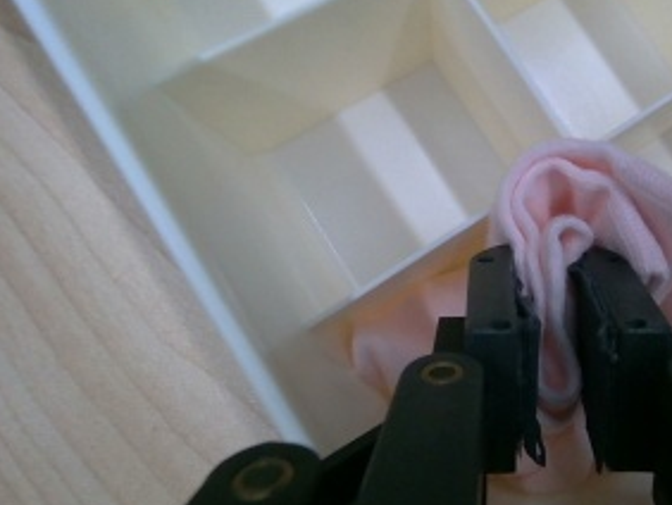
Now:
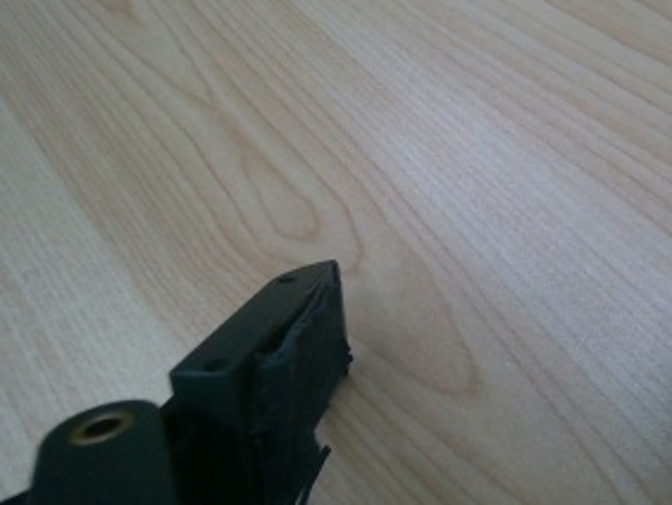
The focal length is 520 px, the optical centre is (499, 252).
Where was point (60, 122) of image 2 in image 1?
out of view
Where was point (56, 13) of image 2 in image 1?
out of view
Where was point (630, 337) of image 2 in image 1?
out of view
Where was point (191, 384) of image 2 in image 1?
on the gripper
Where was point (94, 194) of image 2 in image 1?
out of view
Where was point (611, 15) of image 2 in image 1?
out of view
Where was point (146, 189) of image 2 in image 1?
out of view
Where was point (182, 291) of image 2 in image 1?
out of view
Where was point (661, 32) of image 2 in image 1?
out of view
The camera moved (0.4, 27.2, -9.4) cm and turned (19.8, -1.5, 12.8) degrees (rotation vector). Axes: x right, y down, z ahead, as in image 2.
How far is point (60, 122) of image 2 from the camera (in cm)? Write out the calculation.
In image 1: out of view, so can't triangulate
Estimated depth: about 13.3 cm
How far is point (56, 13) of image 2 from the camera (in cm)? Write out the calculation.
In image 1: out of view, so can't triangulate
Estimated depth: about 15.4 cm
